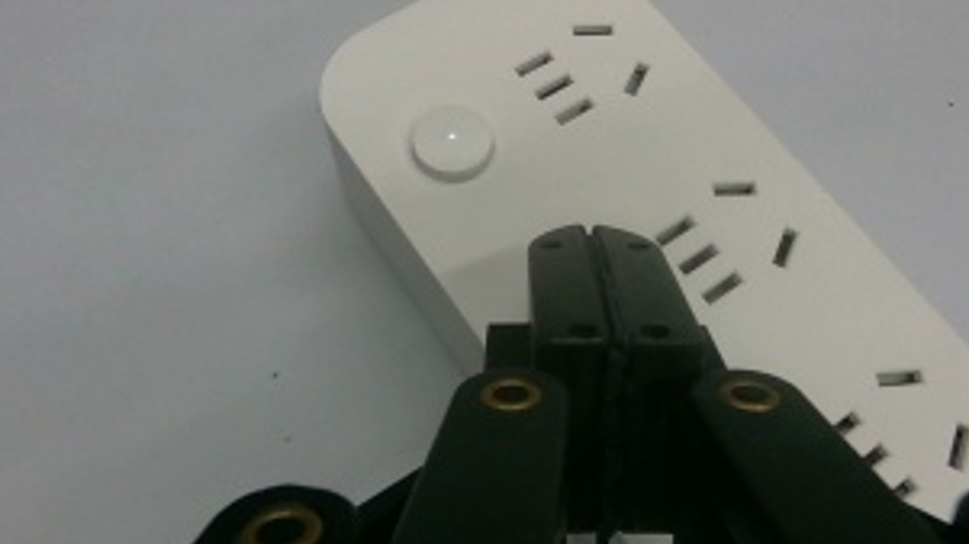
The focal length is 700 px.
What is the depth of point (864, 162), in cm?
16.6
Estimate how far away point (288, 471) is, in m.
0.133
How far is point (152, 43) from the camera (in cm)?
16.6
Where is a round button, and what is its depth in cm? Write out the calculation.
Location: (452, 140)
Endpoints: (410, 143), (494, 143)
Apparent size = 494 - 410 = 84 px
Physical size ≈ 1.5 cm
Distance = focal length * physical size / apparent size = 700 * 1.5 / 84 = 12.5 cm
